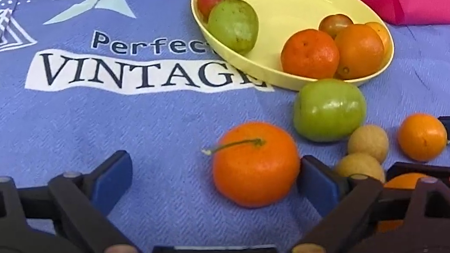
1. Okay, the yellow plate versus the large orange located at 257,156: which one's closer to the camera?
The large orange is nearer the lens.
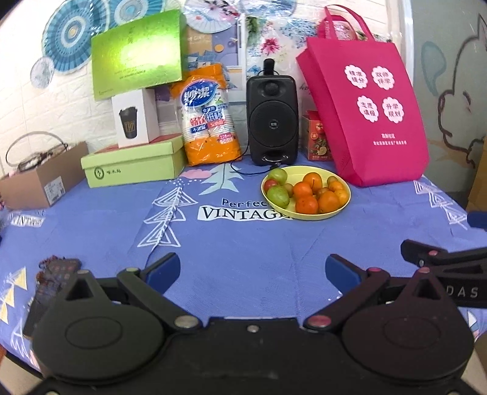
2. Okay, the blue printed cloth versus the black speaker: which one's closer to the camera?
The blue printed cloth is nearer the lens.
